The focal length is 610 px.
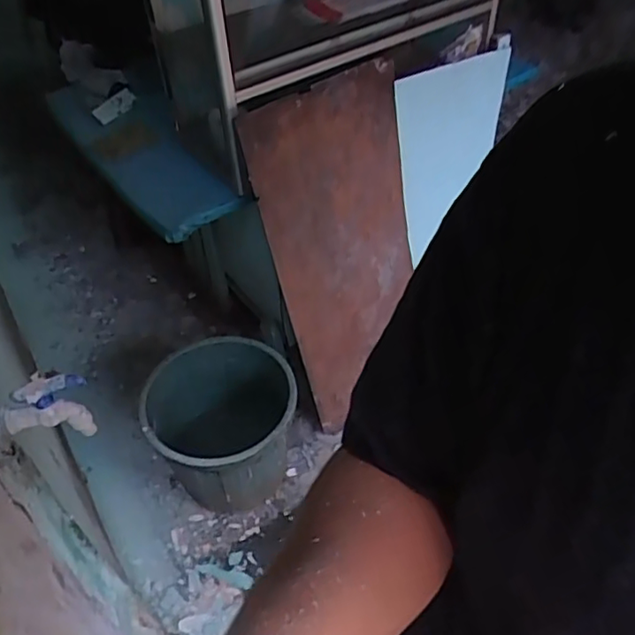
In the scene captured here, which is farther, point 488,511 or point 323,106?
point 323,106

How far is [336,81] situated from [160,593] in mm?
1203

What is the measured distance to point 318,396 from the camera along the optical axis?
5.181 feet

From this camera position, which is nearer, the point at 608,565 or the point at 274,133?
the point at 608,565

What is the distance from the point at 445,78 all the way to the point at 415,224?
1.158ft

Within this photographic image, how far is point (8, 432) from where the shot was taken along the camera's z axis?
2.097ft

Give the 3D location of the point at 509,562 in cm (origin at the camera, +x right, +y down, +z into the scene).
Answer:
(9.2, 11.8, 29.3)

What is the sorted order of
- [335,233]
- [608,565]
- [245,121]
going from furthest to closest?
[335,233] → [245,121] → [608,565]

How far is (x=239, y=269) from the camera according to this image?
1.787 metres

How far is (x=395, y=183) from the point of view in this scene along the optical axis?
147.6 cm

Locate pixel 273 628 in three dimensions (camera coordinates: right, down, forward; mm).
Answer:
(-18, 126, 247)

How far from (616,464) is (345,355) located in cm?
137.0

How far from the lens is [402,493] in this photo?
36.0cm

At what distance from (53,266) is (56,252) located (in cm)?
7.9

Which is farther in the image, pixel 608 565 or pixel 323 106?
pixel 323 106

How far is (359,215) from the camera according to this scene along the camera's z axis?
56.65 inches

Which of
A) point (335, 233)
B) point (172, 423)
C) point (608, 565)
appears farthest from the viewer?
point (172, 423)

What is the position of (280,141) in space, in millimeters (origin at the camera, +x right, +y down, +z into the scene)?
(-72, -344, 1192)

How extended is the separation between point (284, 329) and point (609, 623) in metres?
1.470

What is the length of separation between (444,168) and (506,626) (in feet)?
4.491

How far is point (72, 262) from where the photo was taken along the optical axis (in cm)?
231.0

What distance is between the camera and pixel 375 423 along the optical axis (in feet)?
1.173

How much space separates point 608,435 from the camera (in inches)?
8.80
